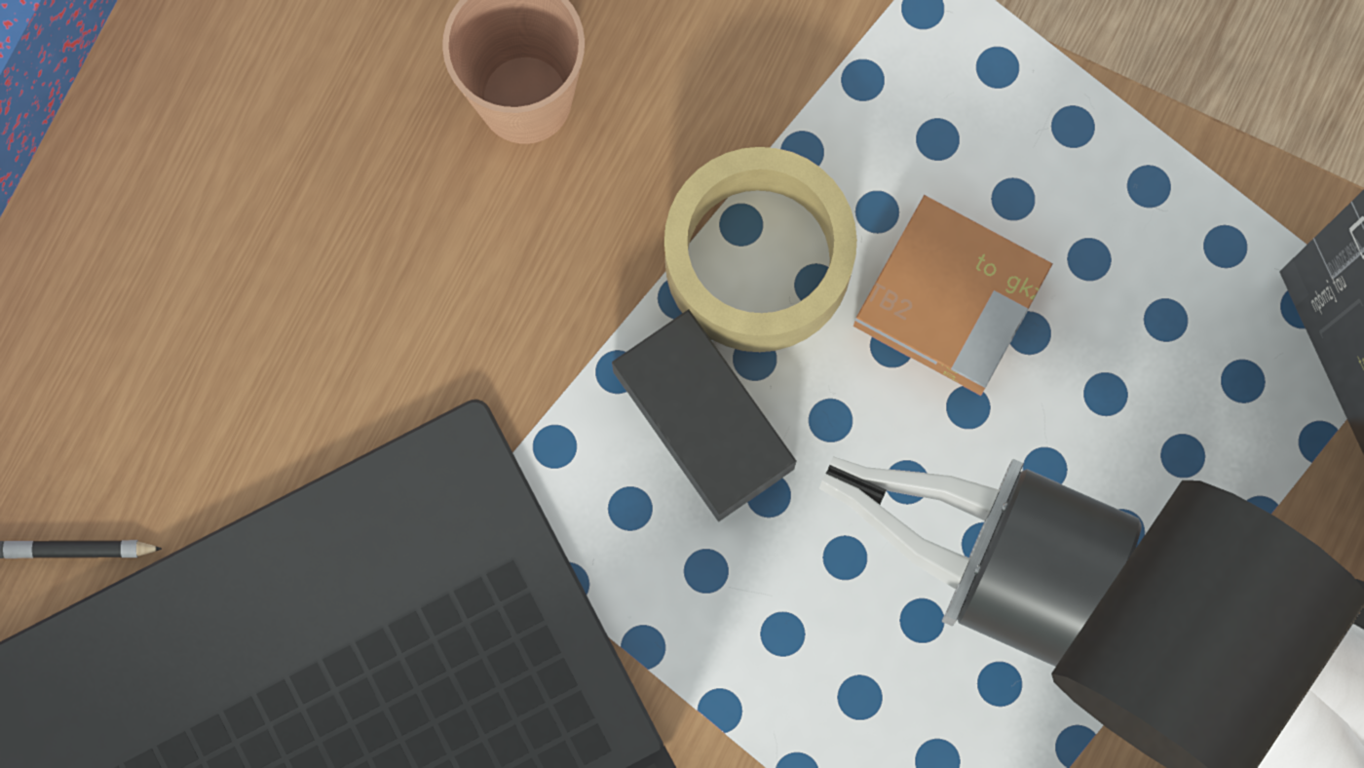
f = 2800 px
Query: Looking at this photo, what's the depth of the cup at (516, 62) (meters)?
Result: 1.51
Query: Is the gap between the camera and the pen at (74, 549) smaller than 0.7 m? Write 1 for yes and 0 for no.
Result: 0
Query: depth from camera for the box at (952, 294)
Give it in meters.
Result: 1.46
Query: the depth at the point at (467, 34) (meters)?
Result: 1.44
